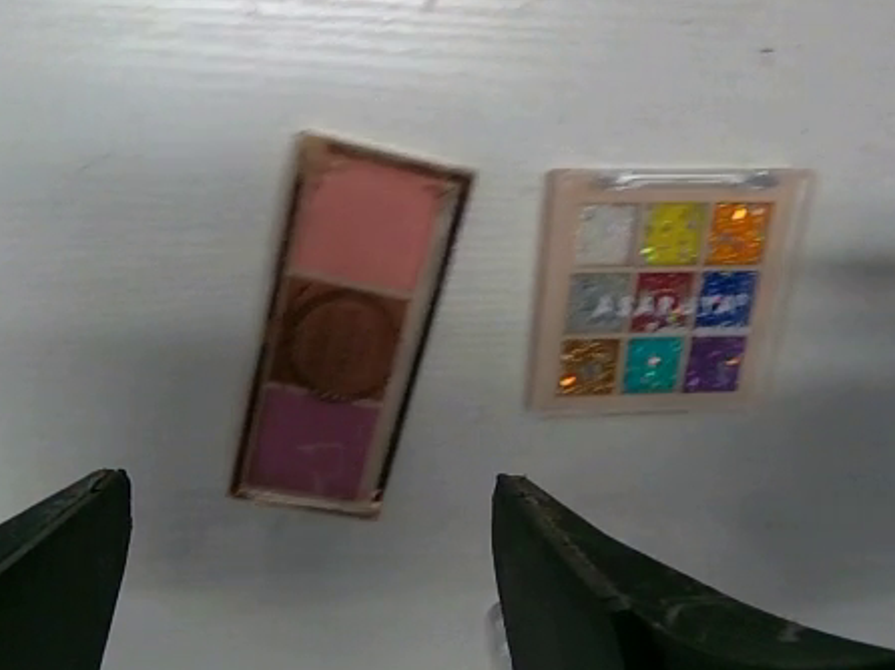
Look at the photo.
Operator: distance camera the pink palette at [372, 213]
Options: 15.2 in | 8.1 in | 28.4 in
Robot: 8.1 in
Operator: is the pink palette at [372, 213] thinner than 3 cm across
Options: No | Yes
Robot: No
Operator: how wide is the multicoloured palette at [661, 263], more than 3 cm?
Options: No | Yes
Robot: Yes
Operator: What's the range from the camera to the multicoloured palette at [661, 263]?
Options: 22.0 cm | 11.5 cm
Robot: 22.0 cm
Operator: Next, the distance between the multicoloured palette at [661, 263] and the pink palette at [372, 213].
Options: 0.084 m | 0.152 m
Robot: 0.084 m
